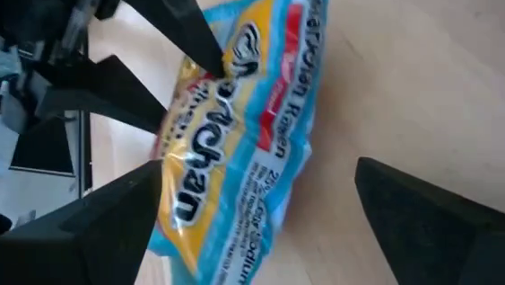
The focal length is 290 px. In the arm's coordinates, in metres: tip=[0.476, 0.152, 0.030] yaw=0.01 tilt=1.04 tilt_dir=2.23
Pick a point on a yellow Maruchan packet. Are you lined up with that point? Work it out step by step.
Yellow Maruchan packet: pixel (231, 146)
Spot straight below the gripper: (272, 176)
Error right in the picture ≈ -0.010 m
Error up in the picture ≈ 0.011 m
Picture right, in the arm's axes = (cos(yaw), sin(yaw)) = (cos(0.01), sin(0.01)) = (1.000, 0.010)
Picture up, in the arm's axes = (-sin(yaw), cos(yaw)) = (-0.010, 1.000)
Move = error right × picture right + error up × picture up = -0.010 × (1.000, 0.010) + 0.011 × (-0.010, 1.000) = (-0.010, 0.011) m
Target = tip + move = (0.476, 0.152) + (-0.010, 0.011) = (0.466, 0.163) m
Distance to move = √((-0.010)² + 0.011²) = 0.015 m
Lined up (within 0.02 m)? 0.015 < 0.02, so yes
